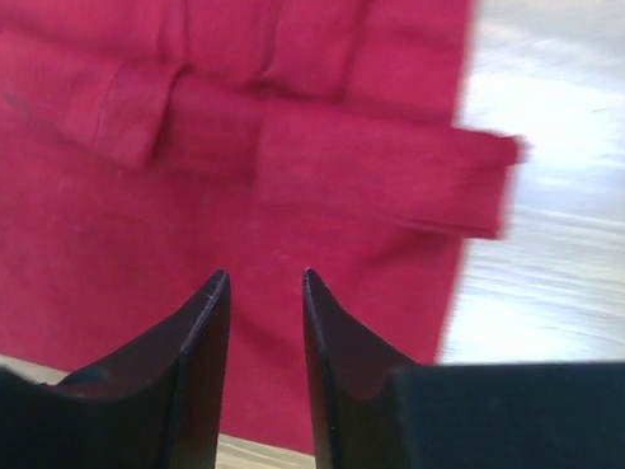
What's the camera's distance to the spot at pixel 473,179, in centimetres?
About 19.6 centimetres
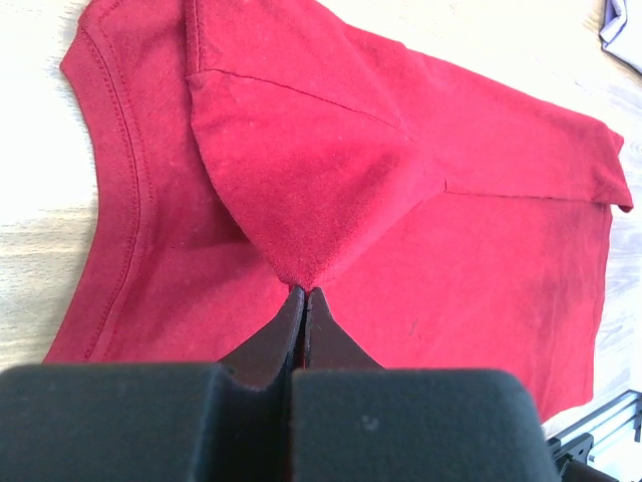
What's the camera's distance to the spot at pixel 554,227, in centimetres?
About 47.6 centimetres
